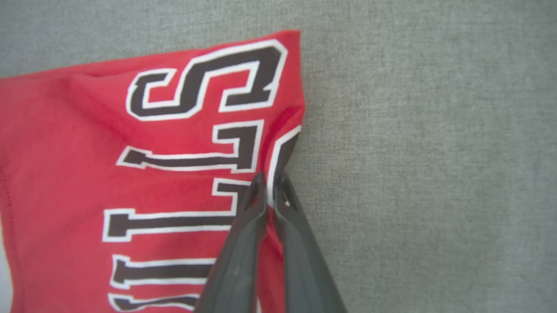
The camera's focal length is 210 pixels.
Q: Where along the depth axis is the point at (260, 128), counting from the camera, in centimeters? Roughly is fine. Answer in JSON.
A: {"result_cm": 8}
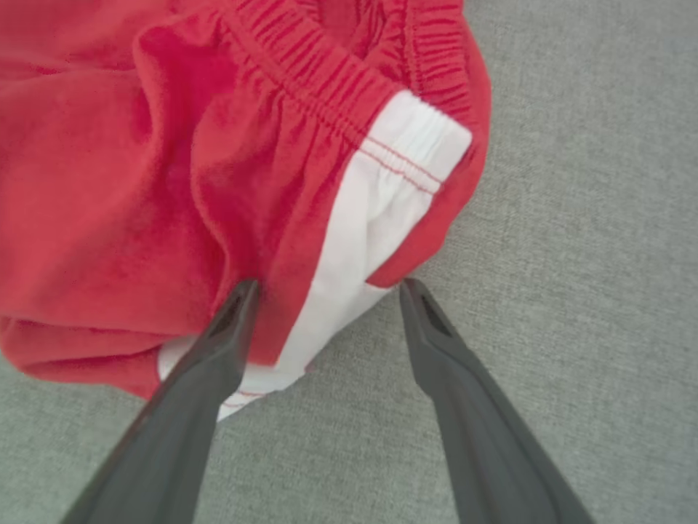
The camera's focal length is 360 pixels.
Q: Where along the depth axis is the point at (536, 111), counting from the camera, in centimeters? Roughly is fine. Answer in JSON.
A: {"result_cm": 13}
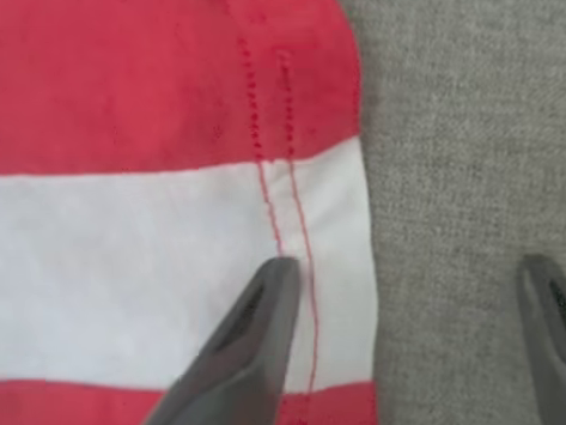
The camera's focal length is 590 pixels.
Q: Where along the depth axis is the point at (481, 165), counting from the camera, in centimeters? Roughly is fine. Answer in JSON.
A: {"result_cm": 10}
